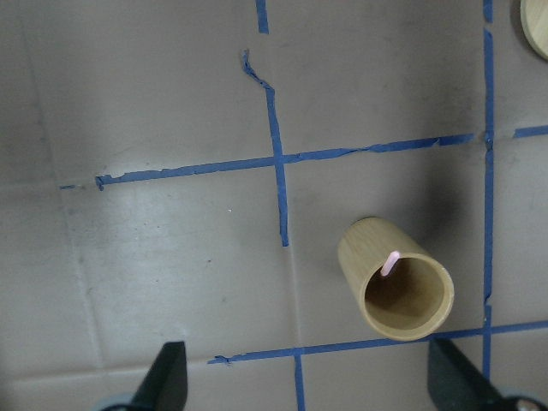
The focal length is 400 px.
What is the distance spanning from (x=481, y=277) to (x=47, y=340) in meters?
0.54

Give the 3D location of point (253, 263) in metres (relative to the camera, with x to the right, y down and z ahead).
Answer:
(-0.030, 0.072, 0.469)

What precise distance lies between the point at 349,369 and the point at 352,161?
26.3cm

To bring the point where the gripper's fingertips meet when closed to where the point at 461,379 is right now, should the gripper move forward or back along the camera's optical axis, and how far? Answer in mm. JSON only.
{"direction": "back", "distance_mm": 40}

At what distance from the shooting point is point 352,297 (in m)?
0.48

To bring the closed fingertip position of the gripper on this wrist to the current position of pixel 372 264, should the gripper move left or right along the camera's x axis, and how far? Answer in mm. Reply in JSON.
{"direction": "right", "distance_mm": 71}

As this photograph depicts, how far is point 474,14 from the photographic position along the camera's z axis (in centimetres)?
41.5

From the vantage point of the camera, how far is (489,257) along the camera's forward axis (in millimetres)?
471

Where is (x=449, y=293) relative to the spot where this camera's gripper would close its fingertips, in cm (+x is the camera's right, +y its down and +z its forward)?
(13.8, 1.9, 18.5)

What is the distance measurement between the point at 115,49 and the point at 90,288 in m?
0.28

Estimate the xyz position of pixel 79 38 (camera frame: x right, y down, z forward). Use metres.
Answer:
(-0.210, -0.174, 0.415)

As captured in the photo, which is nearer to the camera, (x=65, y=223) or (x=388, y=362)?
(x=65, y=223)

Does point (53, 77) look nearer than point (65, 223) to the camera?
Yes

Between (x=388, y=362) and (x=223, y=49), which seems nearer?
(x=223, y=49)

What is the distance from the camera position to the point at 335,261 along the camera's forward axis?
469 millimetres

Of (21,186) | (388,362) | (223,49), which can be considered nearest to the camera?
(223,49)

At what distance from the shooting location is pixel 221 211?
45.6cm

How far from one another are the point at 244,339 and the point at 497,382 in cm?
33.0

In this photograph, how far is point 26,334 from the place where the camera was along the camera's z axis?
0.48 meters

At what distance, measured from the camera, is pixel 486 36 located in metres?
0.42

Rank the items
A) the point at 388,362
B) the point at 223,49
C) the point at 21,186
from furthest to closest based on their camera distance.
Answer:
1. the point at 388,362
2. the point at 21,186
3. the point at 223,49

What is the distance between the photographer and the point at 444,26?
1.368 feet

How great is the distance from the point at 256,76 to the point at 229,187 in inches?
4.94

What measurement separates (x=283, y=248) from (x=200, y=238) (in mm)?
98

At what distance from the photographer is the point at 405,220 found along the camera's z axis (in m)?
0.46

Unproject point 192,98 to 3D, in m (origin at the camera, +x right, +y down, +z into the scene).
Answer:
(-0.094, -0.113, 0.429)

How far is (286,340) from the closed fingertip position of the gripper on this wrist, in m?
0.35
